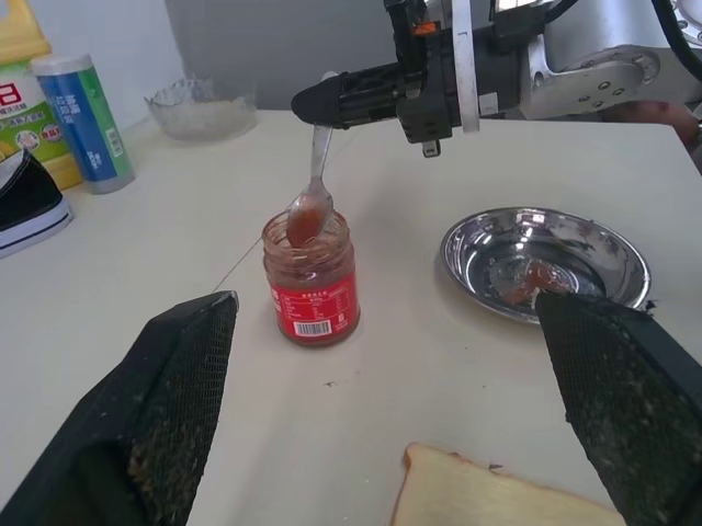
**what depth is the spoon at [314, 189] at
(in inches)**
10.1

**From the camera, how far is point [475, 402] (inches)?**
9.8

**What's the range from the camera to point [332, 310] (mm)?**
277

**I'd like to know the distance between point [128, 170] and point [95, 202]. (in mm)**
61

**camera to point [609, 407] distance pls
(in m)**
0.073

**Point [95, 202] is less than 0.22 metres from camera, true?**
no

